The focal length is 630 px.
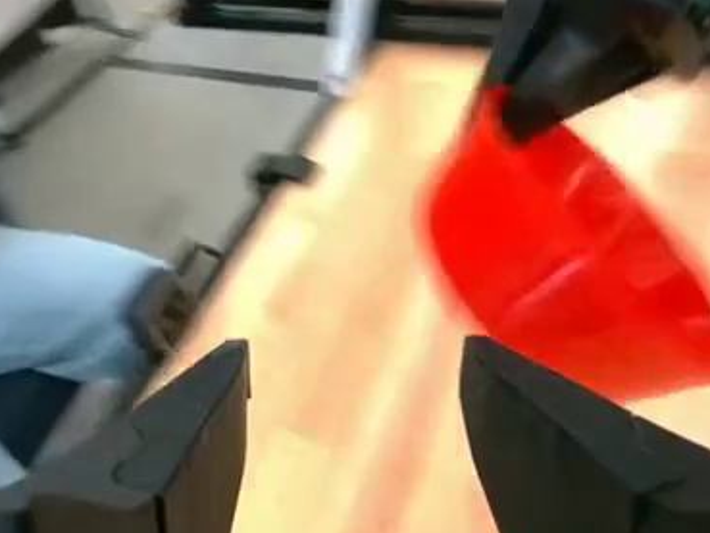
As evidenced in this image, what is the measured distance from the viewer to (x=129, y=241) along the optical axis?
1.705m

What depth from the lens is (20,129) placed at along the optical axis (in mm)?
2172

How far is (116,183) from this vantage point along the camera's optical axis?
1.891 meters

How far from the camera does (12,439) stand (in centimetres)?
74.3

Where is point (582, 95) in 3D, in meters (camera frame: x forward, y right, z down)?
(0.230, 0.080, -0.061)

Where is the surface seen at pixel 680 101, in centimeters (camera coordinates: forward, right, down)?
(56.8, 28.0, -14.4)

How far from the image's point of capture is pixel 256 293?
46.7cm

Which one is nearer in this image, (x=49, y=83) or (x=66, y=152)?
(x=66, y=152)

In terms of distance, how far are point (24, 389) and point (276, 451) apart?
55.7 cm

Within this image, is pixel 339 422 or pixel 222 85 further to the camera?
pixel 222 85

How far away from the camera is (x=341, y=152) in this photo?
56.8 centimetres

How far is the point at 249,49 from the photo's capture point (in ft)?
7.770

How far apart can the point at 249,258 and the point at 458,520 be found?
0.248 m

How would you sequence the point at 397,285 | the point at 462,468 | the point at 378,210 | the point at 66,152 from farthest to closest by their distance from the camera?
the point at 66,152
the point at 378,210
the point at 397,285
the point at 462,468

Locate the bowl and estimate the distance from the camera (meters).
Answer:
[566,262], 0.192 meters

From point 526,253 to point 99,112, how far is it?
2300mm

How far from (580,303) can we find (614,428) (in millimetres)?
124

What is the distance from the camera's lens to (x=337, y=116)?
1.994 feet
